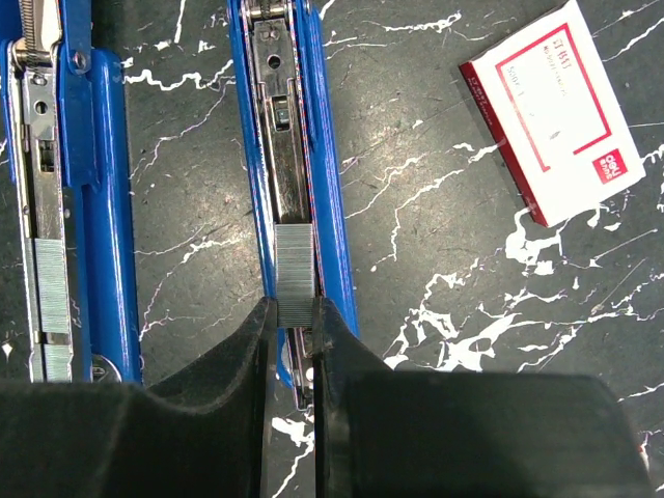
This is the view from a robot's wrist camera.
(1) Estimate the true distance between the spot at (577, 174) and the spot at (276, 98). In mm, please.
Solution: 111 mm
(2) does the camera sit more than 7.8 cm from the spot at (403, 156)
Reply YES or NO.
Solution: YES
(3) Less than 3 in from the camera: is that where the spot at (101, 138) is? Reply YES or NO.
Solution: NO
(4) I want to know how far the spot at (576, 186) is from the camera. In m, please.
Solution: 0.166 m
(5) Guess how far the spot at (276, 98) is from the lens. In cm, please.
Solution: 13.9 cm
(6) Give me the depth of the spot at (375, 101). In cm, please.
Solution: 16.9 cm
